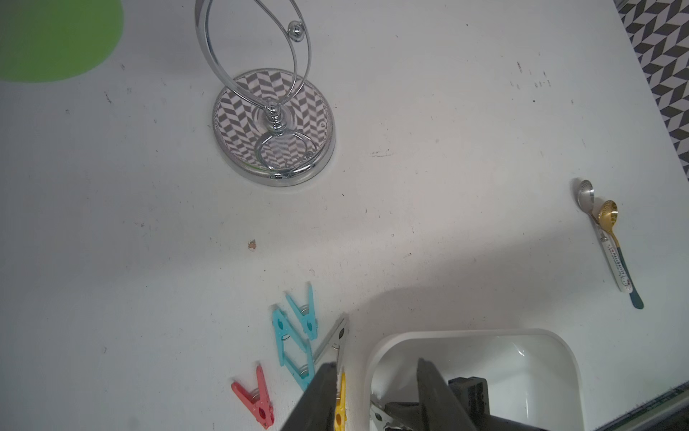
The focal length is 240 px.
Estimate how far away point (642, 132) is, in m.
0.483
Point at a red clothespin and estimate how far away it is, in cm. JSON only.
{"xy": [259, 406], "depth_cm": 25.4}
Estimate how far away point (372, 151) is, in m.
0.356
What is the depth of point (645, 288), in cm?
40.1
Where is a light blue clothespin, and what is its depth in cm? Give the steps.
Location: (285, 331)
Edge pixels: (278, 352), (310, 346)
Size in the image = √((310 - 278)² + (352 - 346)²) = 33 px
Physical size ≈ 3.6 cm
Distance = focal length · physical size / size in the image = 240 · 3.6 / 33 = 26.2 cm
